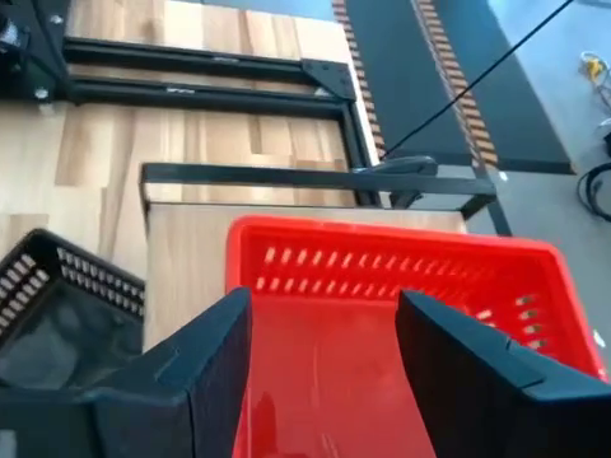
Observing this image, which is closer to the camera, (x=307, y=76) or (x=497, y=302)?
(x=497, y=302)

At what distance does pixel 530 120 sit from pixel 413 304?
229.2cm

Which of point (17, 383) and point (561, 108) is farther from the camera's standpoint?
point (561, 108)

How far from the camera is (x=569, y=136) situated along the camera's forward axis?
2.065 meters

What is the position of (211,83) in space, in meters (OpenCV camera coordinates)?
(-0.108, -0.167, 0.469)

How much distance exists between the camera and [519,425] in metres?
0.060

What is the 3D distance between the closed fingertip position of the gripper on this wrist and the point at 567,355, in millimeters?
133

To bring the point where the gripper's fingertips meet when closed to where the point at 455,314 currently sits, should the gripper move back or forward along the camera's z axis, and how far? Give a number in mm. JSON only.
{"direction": "back", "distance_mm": 21}

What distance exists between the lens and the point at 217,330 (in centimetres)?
7.7

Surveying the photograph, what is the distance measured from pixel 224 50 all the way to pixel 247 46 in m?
0.032

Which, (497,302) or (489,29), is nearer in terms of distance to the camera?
(497,302)

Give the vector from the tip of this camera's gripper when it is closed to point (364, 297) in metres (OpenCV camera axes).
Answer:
(0.024, 0.017, 0.107)

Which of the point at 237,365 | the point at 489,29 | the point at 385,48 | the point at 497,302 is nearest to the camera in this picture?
the point at 237,365

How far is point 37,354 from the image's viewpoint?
300mm

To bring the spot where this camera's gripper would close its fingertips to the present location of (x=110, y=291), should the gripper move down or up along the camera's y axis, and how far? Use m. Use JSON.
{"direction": "down", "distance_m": 0.030}

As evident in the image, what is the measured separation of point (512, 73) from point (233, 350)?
8.341 ft

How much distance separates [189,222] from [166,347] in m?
0.162

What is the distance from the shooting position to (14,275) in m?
0.285

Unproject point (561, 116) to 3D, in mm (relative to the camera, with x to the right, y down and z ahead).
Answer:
(1307, -574, 2133)

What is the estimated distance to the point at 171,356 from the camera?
6.6cm

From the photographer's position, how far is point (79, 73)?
0.422 meters

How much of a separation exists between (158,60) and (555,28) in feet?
9.543

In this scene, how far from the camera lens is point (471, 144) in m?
1.839

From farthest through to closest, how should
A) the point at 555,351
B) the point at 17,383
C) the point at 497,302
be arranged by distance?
the point at 17,383 → the point at 497,302 → the point at 555,351

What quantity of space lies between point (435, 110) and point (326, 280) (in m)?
1.869

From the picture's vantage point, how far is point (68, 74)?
400 millimetres

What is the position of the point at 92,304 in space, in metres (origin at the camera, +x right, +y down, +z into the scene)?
(-0.173, 0.062, 0.327)
